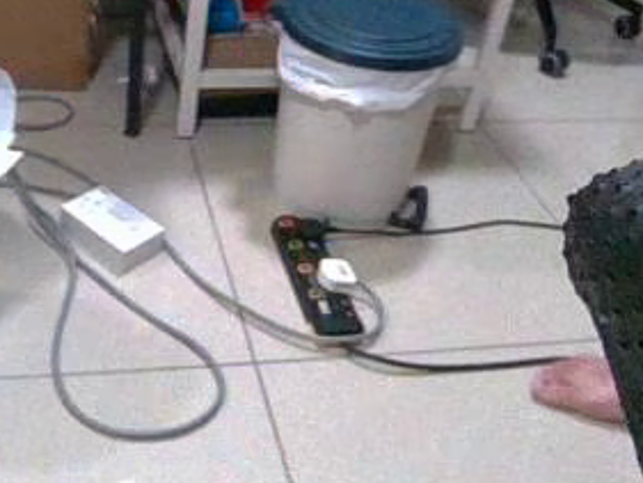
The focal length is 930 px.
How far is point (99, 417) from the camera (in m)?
1.048
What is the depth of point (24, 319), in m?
1.164
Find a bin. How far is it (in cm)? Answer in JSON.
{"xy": [369, 49], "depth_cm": 121.9}
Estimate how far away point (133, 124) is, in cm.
154.0
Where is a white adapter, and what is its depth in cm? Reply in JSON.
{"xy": [108, 227], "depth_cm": 128.2}
